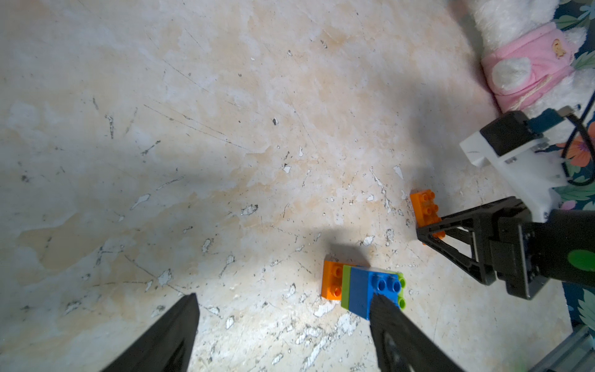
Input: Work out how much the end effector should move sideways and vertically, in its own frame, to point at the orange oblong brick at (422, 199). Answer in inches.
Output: Right by 6.9 in, then down by 1.8 in
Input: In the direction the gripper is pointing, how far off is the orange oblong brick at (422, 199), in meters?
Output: Around 0.168 m
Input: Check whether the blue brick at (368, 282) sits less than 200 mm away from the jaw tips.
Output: Yes
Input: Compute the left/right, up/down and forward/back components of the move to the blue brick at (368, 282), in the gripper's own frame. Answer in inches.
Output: Right by 2.4 in, then down by 1.6 in, then forward by 1.8 in
